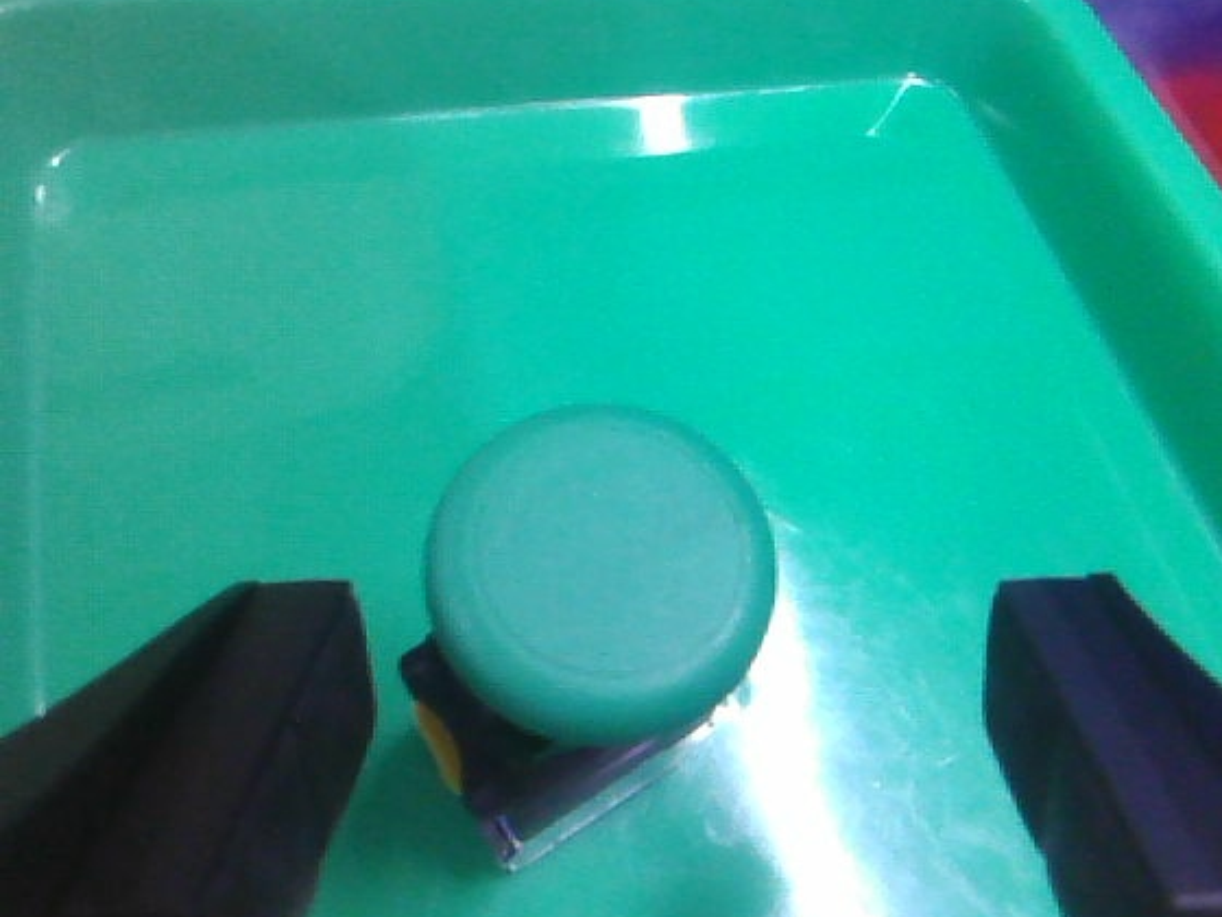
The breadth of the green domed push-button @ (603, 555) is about 0.037 m.
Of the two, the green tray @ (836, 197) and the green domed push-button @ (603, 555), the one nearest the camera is the green domed push-button.
